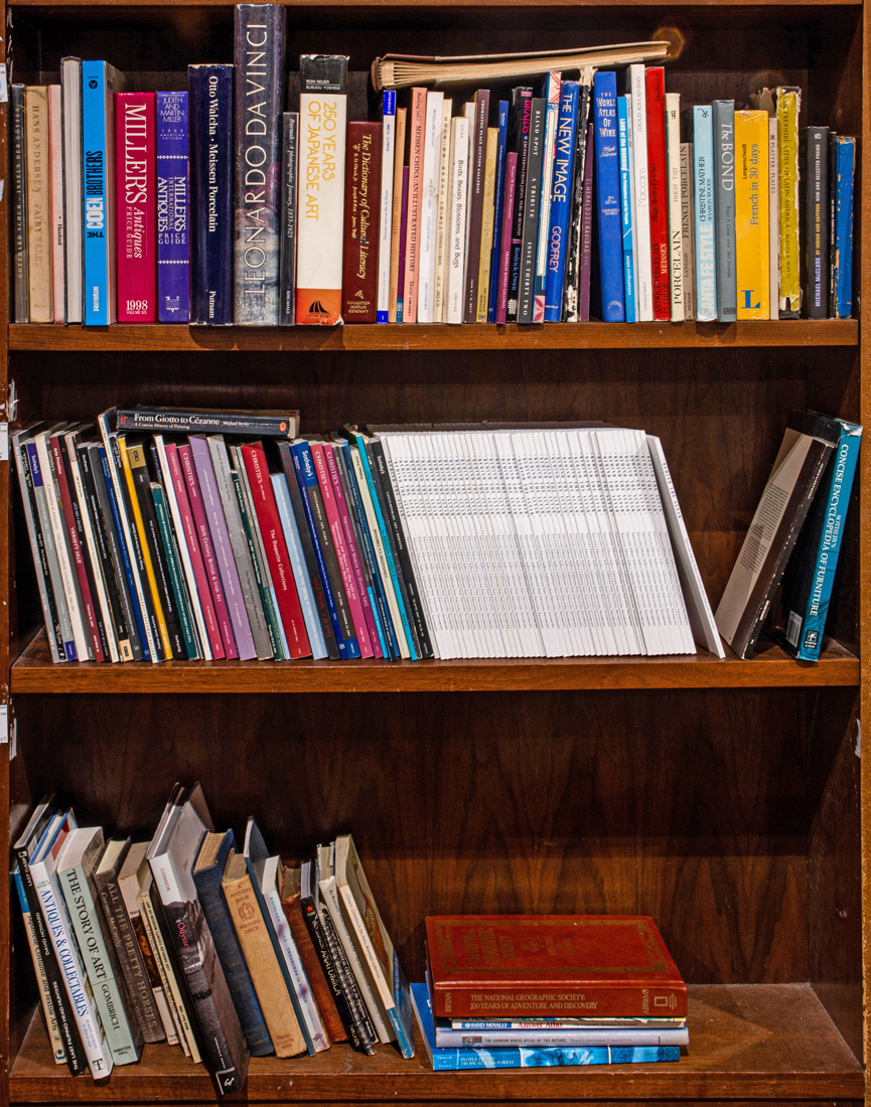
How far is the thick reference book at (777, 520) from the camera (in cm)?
124.5
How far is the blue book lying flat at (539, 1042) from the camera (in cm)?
125.8
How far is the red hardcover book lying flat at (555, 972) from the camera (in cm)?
127.7
